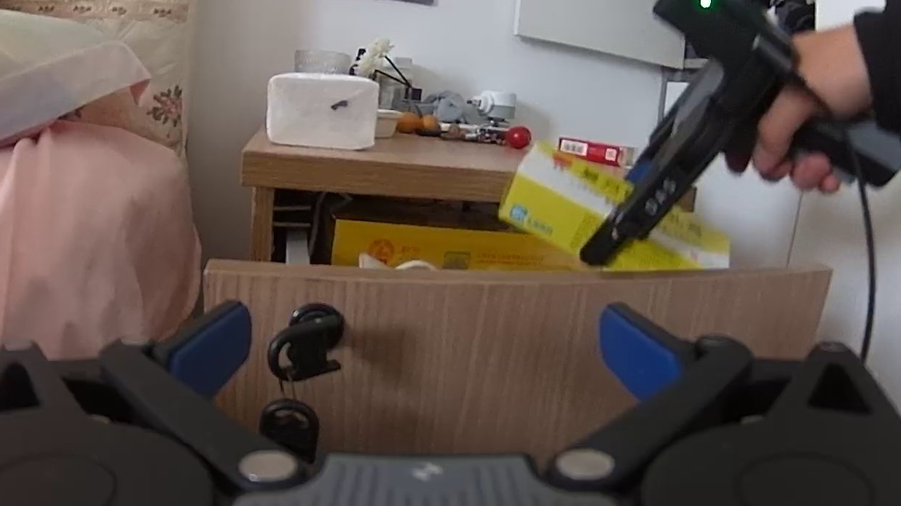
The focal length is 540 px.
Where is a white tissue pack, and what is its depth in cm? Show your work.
Position in the image: (312, 109)
Edge pixels: (267, 106), (376, 114)
Span in the image = √((376 - 267)² + (114 - 106)²) = 109 px
Actual span ≈ 8.9 cm
Depth = focal length × actual span / span in the image = 540 × 8.9 / 109 = 44.1 cm
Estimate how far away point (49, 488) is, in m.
0.044
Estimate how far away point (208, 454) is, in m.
0.060
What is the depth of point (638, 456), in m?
0.060
